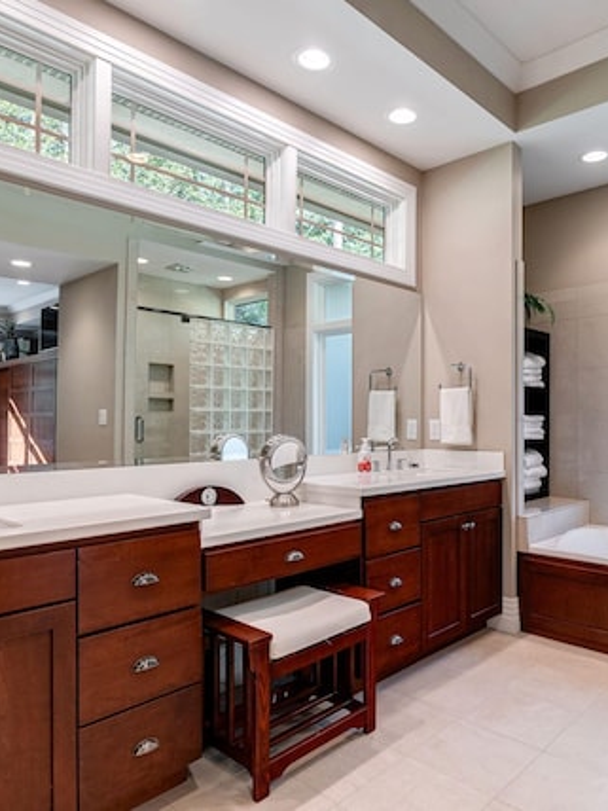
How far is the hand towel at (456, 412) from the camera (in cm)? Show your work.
Endpoints: (456, 386), (456, 446)
Actual size ~ 36.1 cm
Size in the image = 446 - 386 = 60 px
Focal length ~ 580 px
Distance from the camera = focal length * actual size / size in the image = 580 * 36.1 / 60 = 349.0 cm
